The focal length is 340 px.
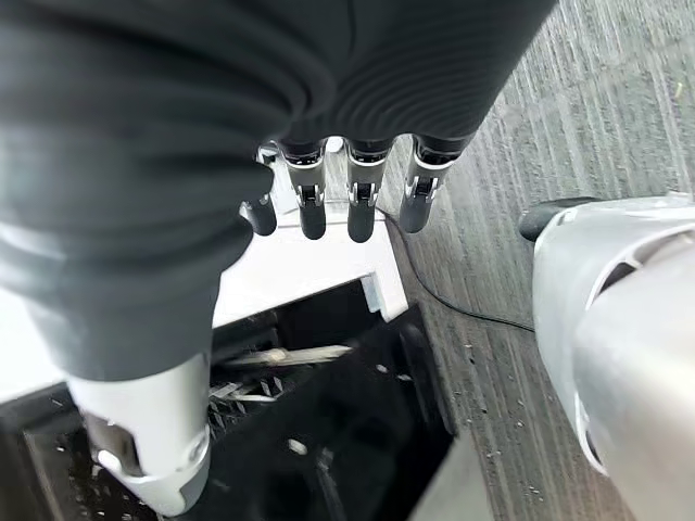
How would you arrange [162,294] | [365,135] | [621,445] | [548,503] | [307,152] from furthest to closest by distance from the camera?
1. [548,503]
2. [621,445]
3. [307,152]
4. [365,135]
5. [162,294]

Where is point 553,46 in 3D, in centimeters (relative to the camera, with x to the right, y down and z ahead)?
(33.3, -35.0, 51.1)

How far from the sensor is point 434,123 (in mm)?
87

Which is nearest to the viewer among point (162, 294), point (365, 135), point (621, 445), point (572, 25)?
point (162, 294)

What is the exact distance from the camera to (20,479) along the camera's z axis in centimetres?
21.6

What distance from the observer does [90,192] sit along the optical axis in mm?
52

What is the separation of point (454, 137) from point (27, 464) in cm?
30.7

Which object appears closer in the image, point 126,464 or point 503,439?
point 126,464

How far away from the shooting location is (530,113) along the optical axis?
54.5 centimetres

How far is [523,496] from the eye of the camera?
2.260 feet

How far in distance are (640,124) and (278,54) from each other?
2.099ft

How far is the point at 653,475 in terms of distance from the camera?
0.15m

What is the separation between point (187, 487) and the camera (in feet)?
0.29

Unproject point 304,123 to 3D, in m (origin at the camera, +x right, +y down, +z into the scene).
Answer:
(-0.006, -0.038, 0.083)

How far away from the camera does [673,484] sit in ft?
0.45

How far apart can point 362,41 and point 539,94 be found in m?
0.62

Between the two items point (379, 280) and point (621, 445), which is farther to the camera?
point (379, 280)

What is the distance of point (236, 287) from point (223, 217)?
0.31 metres

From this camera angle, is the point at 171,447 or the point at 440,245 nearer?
the point at 171,447

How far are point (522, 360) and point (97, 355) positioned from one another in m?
0.70

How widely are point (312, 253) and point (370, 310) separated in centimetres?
16.0

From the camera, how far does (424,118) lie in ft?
0.28

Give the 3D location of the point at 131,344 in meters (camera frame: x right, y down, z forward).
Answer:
(-0.038, 0.013, 0.066)
